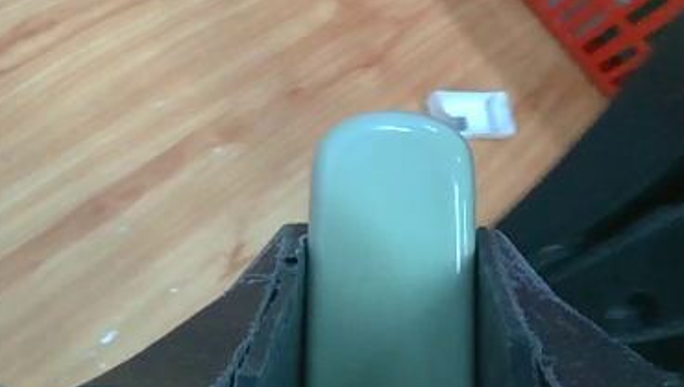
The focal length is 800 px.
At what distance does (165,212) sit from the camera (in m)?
0.43

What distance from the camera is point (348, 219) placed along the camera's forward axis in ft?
0.42

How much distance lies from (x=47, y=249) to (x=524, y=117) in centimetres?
31.5

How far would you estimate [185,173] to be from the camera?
1.438ft

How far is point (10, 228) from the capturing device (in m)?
0.40

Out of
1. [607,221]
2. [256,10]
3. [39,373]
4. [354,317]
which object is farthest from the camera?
[256,10]

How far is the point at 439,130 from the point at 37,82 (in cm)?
34.2

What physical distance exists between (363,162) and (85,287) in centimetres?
30.2

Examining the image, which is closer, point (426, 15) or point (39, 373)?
point (39, 373)

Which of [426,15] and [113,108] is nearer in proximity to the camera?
[113,108]

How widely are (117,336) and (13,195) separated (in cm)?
8.5

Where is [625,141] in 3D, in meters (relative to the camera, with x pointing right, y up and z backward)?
(0.053, 0.010, -0.145)

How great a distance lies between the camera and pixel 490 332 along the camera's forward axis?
0.11 metres

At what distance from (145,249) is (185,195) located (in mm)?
36

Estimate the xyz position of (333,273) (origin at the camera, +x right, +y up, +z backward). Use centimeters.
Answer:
(-0.1, -1.2, -12.7)

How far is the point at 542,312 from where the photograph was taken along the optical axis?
103 millimetres

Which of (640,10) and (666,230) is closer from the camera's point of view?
(666,230)

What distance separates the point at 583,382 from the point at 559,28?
523 mm

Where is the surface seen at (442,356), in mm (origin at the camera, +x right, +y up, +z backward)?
(16, -25, -123)

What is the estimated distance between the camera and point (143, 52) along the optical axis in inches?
17.80

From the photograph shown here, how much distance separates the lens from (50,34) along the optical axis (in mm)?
435

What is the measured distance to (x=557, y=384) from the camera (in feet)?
0.26

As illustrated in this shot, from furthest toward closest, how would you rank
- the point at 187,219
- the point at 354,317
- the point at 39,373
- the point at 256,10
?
the point at 256,10, the point at 187,219, the point at 39,373, the point at 354,317
